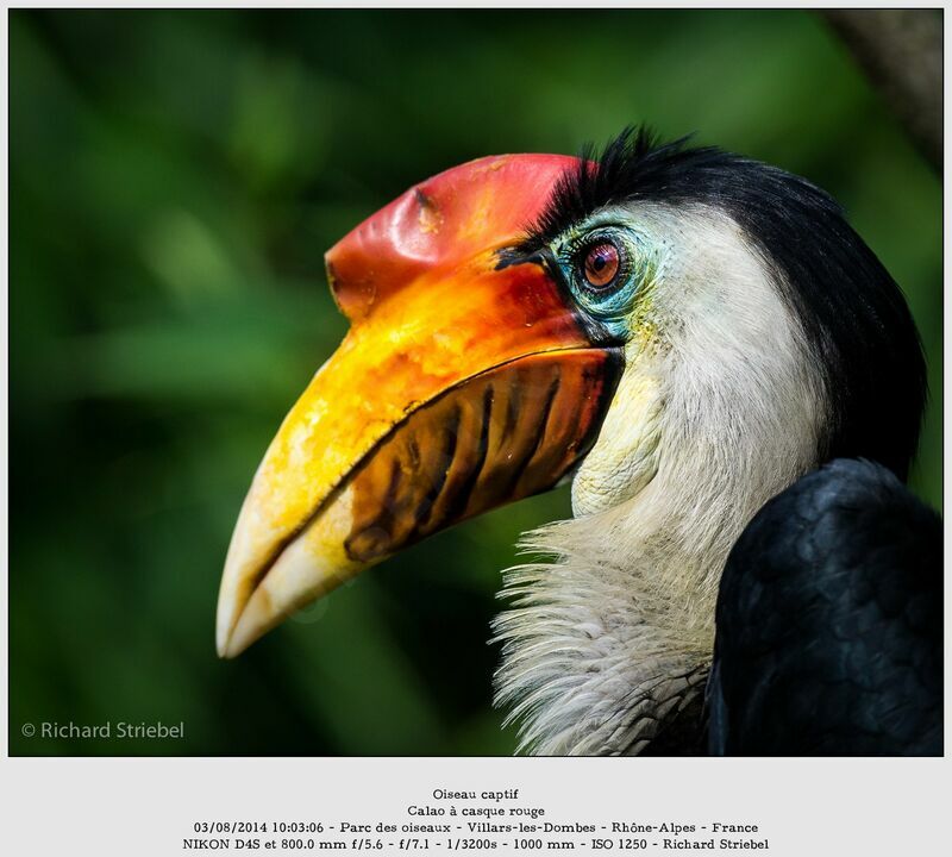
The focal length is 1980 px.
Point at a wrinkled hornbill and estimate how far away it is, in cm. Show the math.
Position in the image: (622, 405)
Edges: (337, 351), (938, 571)
Size in the image = sqrt((938 - 337)^2 + (571 - 351)^2) = 640 px
Real size: about 21.0 cm
Depth = focal length * real size / size in the image = 1980 * 21.0 / 640 = 65.0 cm
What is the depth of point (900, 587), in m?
0.59
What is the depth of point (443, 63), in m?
0.92
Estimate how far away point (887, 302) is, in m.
0.63
